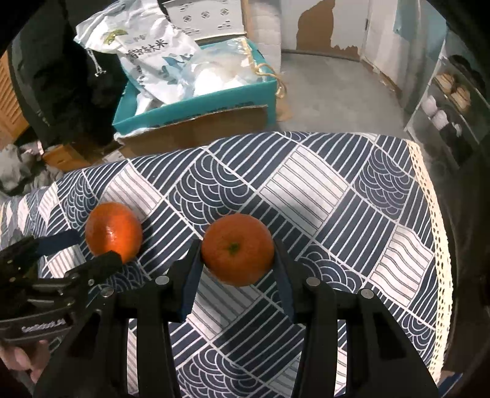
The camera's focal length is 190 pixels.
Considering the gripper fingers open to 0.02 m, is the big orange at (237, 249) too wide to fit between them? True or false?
True
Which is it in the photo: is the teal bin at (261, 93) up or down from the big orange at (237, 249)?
Up
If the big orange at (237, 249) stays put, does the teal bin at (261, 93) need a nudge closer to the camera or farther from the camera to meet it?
Closer
